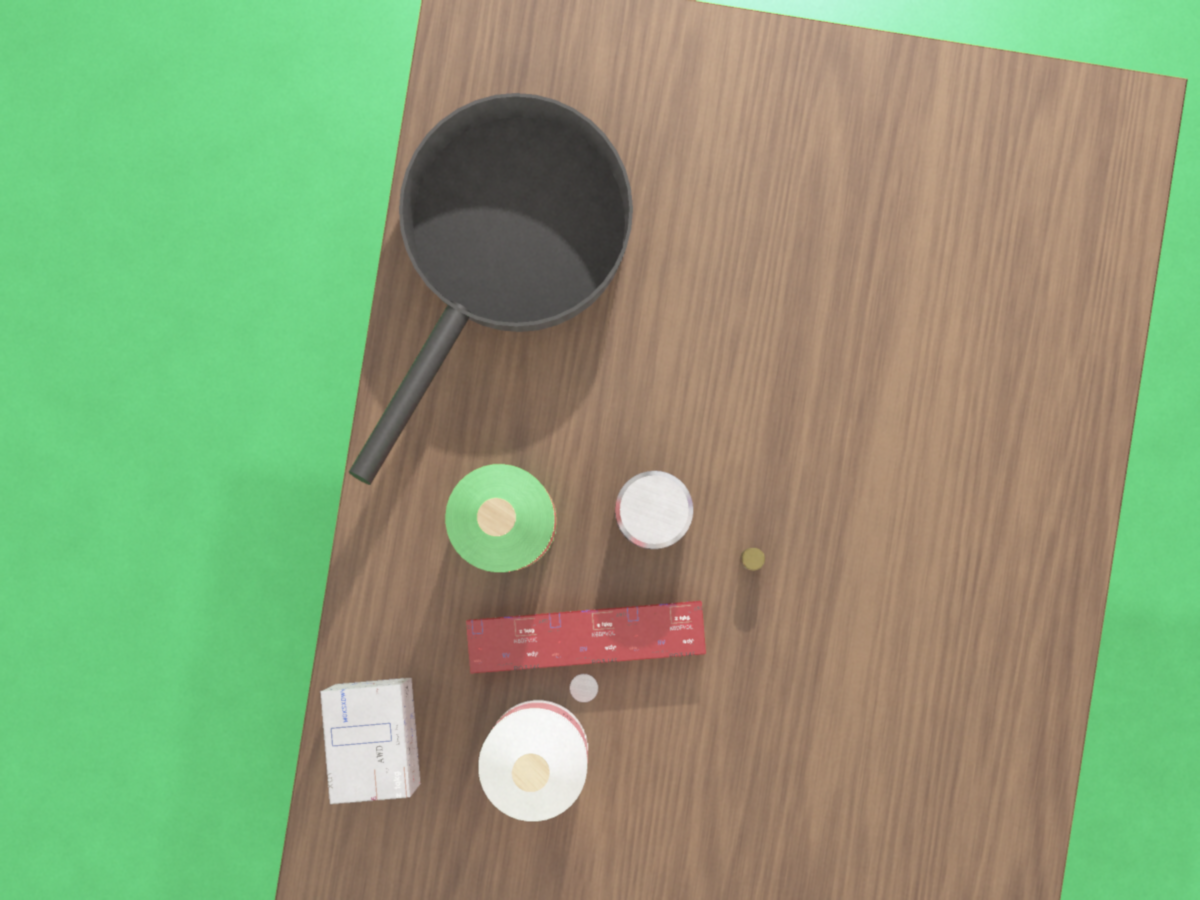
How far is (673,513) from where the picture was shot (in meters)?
2.81

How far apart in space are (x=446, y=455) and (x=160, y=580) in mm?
892

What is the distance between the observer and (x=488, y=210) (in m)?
2.94

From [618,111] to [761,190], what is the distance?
145 millimetres

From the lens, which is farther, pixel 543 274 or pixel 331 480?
pixel 331 480

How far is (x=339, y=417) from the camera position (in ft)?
12.27

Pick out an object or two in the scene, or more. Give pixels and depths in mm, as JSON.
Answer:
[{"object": "pot", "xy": [505, 230], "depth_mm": 2934}, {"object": "box", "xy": [370, 740], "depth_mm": 2763}]

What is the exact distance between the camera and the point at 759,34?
294.4cm

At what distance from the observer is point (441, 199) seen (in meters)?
2.94

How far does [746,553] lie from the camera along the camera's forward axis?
9.438ft

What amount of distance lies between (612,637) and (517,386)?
24.0cm

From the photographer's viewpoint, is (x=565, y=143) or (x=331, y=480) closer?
(x=565, y=143)

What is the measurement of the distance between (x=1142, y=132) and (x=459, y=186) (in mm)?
609

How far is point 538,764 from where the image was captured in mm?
2613

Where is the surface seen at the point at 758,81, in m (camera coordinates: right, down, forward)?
(0.141, -0.328, 2.942)

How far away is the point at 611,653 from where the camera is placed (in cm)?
288.5

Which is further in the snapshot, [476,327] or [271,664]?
[271,664]

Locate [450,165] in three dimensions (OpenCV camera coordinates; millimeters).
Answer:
(-133, -253, 2936)
